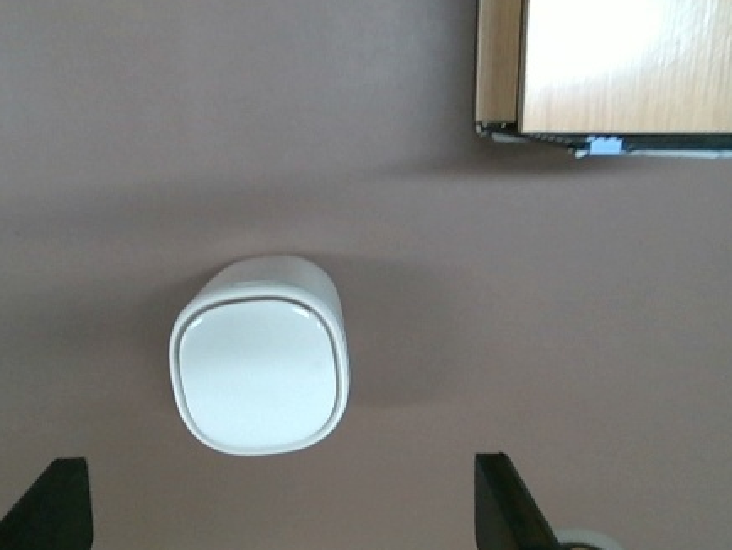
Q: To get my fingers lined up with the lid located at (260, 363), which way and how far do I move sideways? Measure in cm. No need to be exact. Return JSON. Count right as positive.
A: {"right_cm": -4}
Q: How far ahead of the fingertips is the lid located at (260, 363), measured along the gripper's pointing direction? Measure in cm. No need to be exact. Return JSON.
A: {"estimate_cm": 32}
